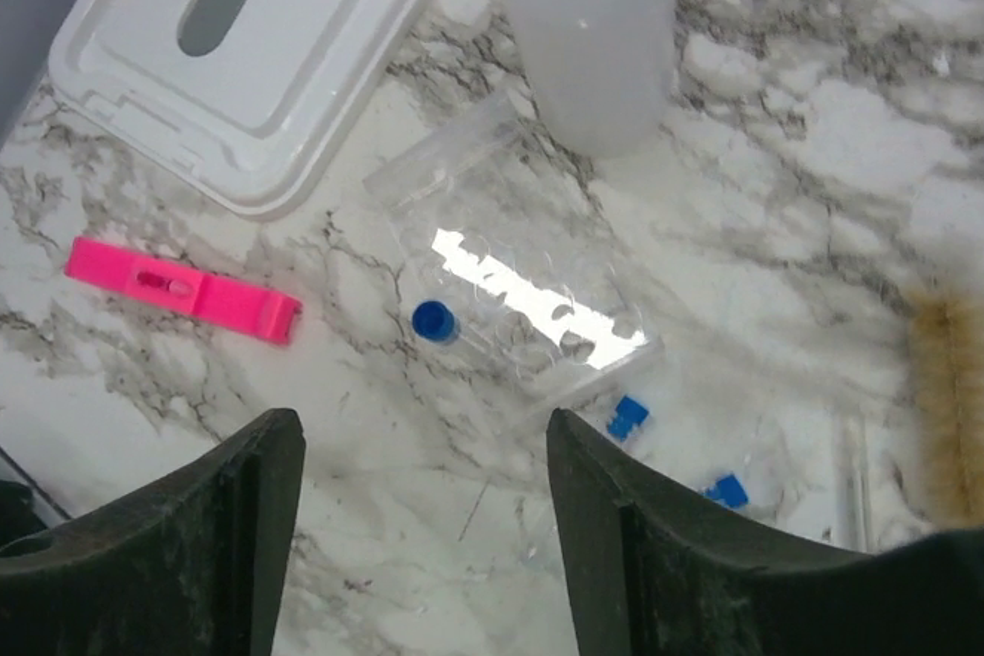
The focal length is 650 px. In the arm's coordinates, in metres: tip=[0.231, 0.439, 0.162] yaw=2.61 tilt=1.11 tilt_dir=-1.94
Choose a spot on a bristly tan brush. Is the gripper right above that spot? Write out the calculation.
Bristly tan brush: at (955, 330)
Going straight down, the gripper lands at: (541, 451)
Offset right in the picture ≈ 0.153 m
Offset up in the picture ≈ 0.038 m
Picture right, in the arm's axes = (cos(yaw), sin(yaw)) = (cos(2.61), sin(2.61)) = (-0.862, 0.507)
Picture up, in the arm's axes = (-sin(yaw), cos(yaw)) = (-0.507, -0.862)
Move = offset right · picture right + offset up · picture up = 0.153 · (-0.862, 0.507) + 0.038 · (-0.507, -0.862) = (-0.151, 0.045) m
Target = tip + move = (0.231, 0.439) + (-0.151, 0.045) = (0.080, 0.484) m
Length of the move = √((-0.151)² + 0.045²) = 0.158 m
Lined up (within 0.02 m)? 0.158 ≥ 0.02, so no
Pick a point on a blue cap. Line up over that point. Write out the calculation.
Blue cap: at (435, 327)
Going straight down, the gripper lands at: (541, 451)
Offset right in the picture ≈ -0.018 m
Offset up in the picture ≈ 0.038 m
Picture right, in the arm's axes = (cos(yaw), sin(yaw)) = (cos(2.61), sin(2.61)) = (-0.862, 0.507)
Picture up, in the arm's axes = (-sin(yaw), cos(yaw)) = (-0.507, -0.862)
Move = offset right · picture right + offset up · picture up = -0.018 · (-0.862, 0.507) + 0.038 · (-0.507, -0.862) = (-0.004, -0.042) m
Target = tip + move = (0.231, 0.439) + (-0.004, -0.042) = (0.227, 0.397) m
Length of the move = √((-0.004)² + (-0.042)²) = 0.042 m
Lined up already (within 0.02 m)? 0.042 ≥ 0.02, so no
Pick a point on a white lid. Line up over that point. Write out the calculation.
White lid: at (239, 115)
Going straight down, the gripper lands at: (541, 451)
Offset right in the picture ≈ -0.151 m
Offset up in the picture ≈ 0.179 m
Picture right, in the arm's axes = (cos(yaw), sin(yaw)) = (cos(2.61), sin(2.61)) = (-0.862, 0.507)
Picture up, in the arm's axes = (-sin(yaw), cos(yaw)) = (-0.507, -0.862)
Move = offset right · picture right + offset up · picture up = -0.151 · (-0.862, 0.507) + 0.179 · (-0.507, -0.862) = (0.039, -0.231) m
Target = tip + move = (0.231, 0.439) + (0.039, -0.231) = (0.270, 0.208) m
Length of the move = √(0.039² + (-0.231)²) = 0.234 m
Lined up already (within 0.02 m)? 0.234 ≥ 0.02, so no
